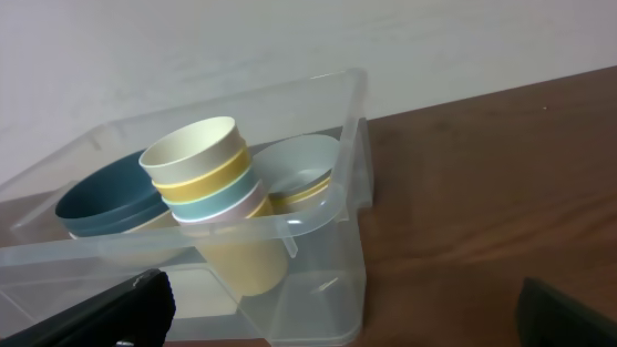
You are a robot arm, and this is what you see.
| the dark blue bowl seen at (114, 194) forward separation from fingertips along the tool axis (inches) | 12.2 |
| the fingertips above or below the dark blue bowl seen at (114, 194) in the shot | below |
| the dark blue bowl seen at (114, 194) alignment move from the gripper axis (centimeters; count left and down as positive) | (27.5, 13.3) |
